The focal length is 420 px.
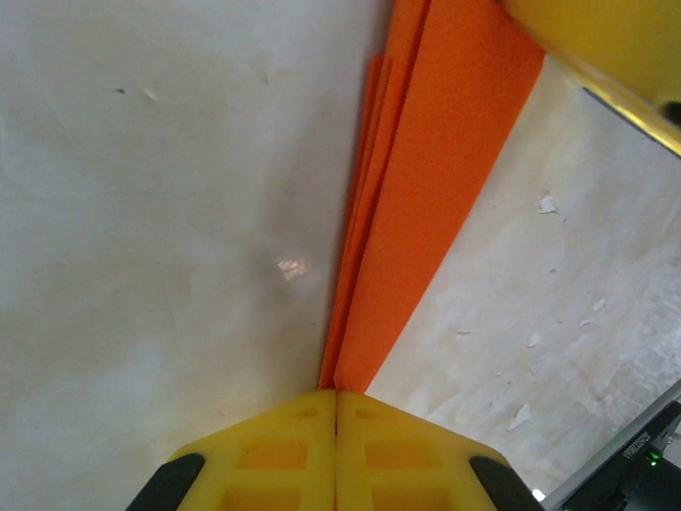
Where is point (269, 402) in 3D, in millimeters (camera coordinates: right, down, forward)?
(-13, 29, 85)

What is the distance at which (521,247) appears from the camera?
0.12 metres

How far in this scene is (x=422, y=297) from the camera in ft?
0.33

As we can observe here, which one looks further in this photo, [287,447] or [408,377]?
[408,377]

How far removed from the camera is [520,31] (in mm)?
76

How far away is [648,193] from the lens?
15.6 cm

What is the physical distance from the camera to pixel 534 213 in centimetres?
11.5

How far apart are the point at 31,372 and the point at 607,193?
0.515 feet

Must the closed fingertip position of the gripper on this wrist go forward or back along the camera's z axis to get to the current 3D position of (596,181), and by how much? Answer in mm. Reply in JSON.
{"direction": "forward", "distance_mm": 34}

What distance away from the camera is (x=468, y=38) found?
71mm

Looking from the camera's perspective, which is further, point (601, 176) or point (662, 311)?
point (662, 311)

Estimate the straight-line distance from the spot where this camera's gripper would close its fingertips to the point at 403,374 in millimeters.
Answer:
23

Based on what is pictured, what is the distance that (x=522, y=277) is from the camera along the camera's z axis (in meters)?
0.12

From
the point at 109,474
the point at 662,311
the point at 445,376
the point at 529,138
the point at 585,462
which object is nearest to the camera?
the point at 109,474

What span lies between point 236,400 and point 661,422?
0.44 metres

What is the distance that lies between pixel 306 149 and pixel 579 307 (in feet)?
0.46

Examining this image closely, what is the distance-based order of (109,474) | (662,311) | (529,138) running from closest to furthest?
1. (109,474)
2. (529,138)
3. (662,311)

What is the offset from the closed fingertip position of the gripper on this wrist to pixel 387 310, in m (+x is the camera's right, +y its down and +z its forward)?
(0.011, -0.023, -0.003)

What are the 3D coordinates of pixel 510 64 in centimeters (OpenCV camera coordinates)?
(3.4, -3.7, 7.9)

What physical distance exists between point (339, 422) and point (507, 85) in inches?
2.81

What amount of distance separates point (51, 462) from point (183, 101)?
0.187 ft

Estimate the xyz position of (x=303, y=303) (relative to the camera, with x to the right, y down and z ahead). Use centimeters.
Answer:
(-0.6, 0.8, 7.9)

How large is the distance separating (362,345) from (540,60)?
0.226ft

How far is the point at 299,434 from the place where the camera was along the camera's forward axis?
7.1 cm

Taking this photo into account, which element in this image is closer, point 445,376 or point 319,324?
point 319,324

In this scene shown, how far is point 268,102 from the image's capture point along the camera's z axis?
0.06m

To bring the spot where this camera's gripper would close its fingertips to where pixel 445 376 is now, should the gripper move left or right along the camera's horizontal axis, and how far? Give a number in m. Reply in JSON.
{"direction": "right", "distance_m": 0.032}
